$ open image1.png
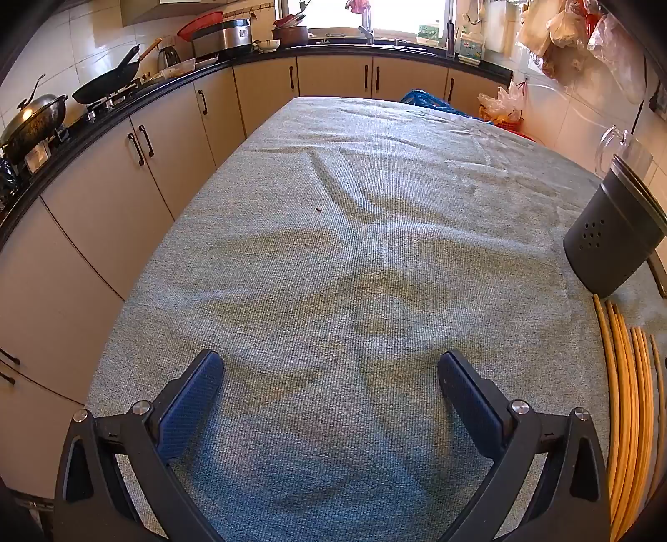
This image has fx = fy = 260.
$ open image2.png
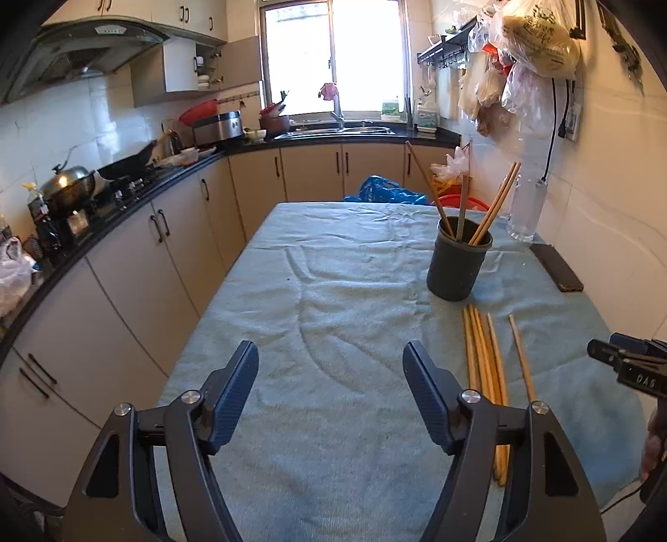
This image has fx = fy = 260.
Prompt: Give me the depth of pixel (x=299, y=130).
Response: 170.5cm

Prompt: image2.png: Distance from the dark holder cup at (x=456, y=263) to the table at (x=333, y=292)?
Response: 18.0cm

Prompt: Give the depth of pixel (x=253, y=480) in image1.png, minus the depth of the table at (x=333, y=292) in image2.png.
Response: -30.0cm

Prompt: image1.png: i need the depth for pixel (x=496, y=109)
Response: 73.9cm

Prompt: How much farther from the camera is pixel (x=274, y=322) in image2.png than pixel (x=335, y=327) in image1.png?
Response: 20.9cm

